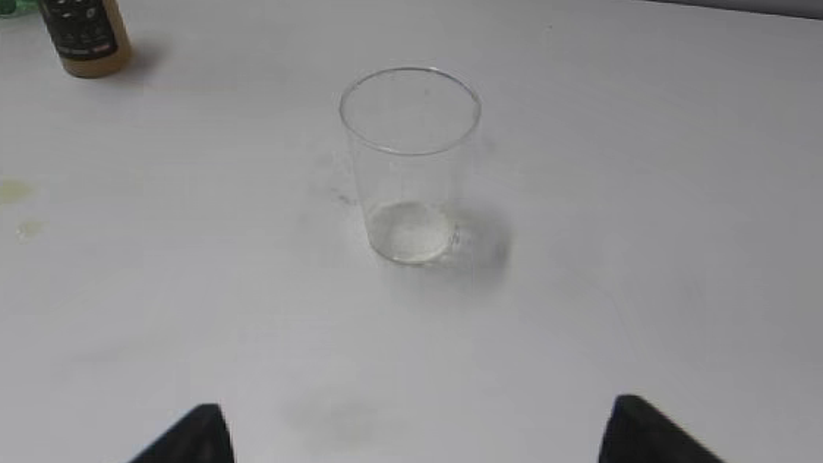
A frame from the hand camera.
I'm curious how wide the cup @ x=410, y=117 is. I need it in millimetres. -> 61 mm
